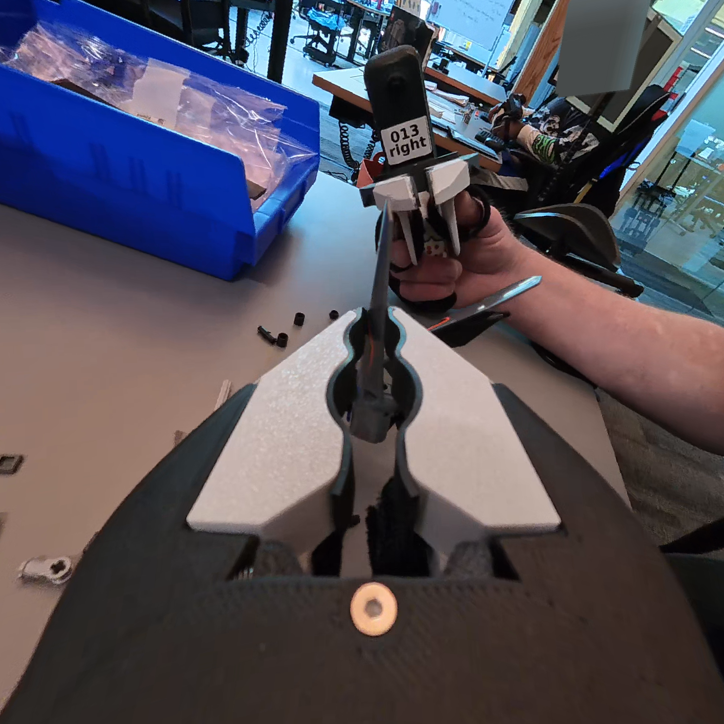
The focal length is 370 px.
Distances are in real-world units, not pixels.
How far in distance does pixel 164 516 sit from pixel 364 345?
81mm

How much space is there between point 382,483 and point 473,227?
191mm

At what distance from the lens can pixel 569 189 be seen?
162.5cm

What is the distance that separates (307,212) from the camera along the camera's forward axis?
425 millimetres

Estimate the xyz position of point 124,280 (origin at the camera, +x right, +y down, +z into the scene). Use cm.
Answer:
(-16.6, -5.9, 26.9)

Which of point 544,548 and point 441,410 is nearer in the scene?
point 544,548

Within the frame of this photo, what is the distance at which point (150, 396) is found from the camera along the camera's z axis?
216 mm

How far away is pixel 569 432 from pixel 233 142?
0.408 metres

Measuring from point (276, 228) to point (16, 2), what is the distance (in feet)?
1.041

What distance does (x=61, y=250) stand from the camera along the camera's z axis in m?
0.271

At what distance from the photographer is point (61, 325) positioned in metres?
0.230

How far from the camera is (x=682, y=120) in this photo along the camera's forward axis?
2.953m

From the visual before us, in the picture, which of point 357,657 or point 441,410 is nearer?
point 357,657

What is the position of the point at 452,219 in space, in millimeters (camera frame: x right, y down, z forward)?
(59, -92, 234)

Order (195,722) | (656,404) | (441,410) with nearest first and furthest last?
(195,722) → (441,410) → (656,404)

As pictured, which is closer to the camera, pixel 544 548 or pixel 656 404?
pixel 544 548

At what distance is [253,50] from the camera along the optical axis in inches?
134.38

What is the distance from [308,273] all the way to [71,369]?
0.628 ft

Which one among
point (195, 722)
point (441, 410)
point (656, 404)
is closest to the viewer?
point (195, 722)

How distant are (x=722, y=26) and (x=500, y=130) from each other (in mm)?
3852

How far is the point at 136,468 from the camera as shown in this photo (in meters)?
0.189

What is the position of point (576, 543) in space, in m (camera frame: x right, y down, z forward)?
(0.035, 0.029, 0.060)

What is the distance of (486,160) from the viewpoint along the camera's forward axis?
131.3 centimetres
